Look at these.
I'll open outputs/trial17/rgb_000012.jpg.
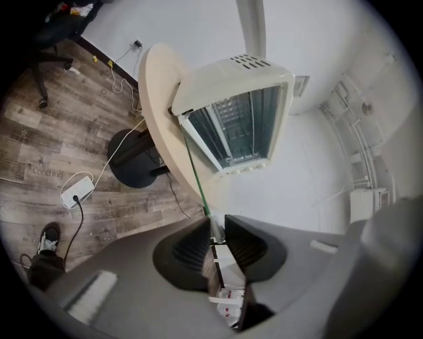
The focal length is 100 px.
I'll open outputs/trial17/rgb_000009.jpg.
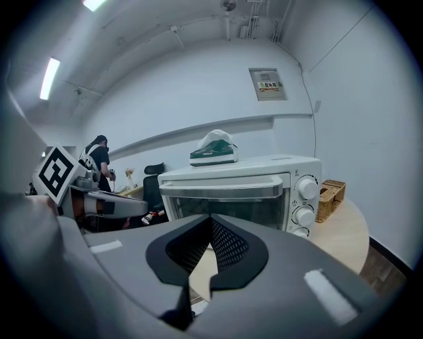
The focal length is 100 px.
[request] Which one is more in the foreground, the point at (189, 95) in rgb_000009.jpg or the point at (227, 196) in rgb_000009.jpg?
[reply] The point at (227, 196) in rgb_000009.jpg.
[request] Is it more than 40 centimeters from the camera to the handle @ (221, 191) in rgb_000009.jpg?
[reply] Nope.
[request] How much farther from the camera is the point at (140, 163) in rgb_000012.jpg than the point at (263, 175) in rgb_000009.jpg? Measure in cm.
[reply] 61.2 centimeters.
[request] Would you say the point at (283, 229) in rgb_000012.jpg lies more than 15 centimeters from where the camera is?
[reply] Nope.
